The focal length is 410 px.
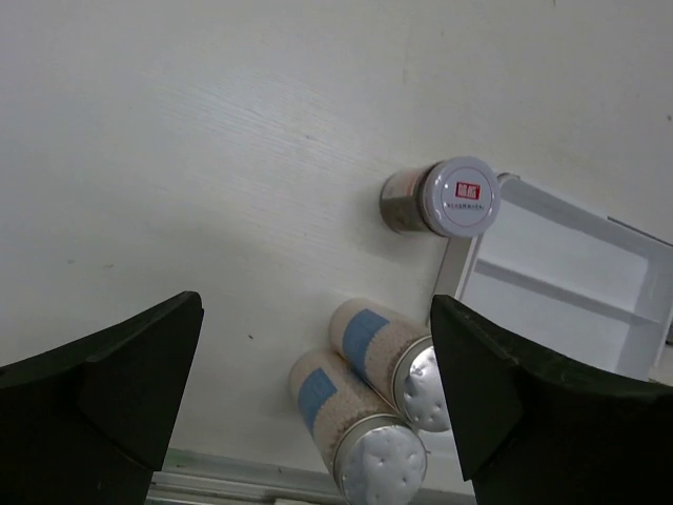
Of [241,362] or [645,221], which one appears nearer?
[241,362]

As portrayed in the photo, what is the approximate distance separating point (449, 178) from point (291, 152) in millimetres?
140

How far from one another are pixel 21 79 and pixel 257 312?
0.252 meters

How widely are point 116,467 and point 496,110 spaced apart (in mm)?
439

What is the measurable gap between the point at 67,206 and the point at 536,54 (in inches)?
18.36

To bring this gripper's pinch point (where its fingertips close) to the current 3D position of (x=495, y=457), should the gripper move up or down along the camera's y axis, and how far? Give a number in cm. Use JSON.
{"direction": "down", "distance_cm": 2.8}

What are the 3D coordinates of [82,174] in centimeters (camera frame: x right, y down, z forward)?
(-19.1, -6.4, 31.8)

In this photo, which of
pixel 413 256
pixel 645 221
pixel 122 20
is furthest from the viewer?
pixel 645 221

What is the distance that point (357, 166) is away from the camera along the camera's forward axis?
0.380m

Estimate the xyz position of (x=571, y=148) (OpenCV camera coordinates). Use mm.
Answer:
(266, -118, 447)

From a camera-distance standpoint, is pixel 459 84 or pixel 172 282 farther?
pixel 459 84

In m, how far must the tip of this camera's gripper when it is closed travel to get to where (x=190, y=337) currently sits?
0.044

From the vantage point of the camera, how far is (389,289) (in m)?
0.399

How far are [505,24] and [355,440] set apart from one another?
41.6 cm

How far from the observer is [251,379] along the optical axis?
1.206 feet

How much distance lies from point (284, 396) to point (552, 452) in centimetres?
33.4

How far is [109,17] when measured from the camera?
31.5cm

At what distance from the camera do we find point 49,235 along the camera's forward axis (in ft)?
1.033

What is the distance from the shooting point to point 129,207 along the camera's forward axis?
329 millimetres

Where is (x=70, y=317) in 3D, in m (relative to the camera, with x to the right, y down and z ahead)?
(-0.204, 0.048, 0.323)

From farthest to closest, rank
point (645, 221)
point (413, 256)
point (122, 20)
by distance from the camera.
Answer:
point (645, 221)
point (413, 256)
point (122, 20)

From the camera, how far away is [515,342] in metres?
0.096

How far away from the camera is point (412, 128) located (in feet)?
1.290

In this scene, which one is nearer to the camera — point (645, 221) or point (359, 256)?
point (359, 256)

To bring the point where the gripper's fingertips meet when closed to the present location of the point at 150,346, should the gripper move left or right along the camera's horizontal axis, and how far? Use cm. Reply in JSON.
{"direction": "left", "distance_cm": 4.3}

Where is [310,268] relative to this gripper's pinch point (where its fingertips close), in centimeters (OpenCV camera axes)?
(-1.1, -0.6, 22.6)

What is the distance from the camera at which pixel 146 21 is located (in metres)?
0.322
